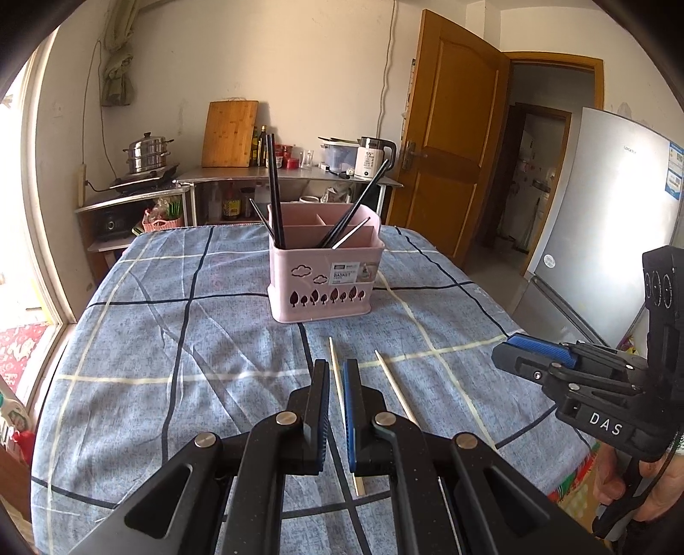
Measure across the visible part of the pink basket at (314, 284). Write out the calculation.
Actual span ≈ 17.1 cm
Edges: (325, 318), (327, 203)
Span in the image = sqrt((327 - 325)^2 + (318 - 203)^2) = 115 px
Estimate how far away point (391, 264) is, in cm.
53.8
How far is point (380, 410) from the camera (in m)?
0.087
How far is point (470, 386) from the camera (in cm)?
29.6
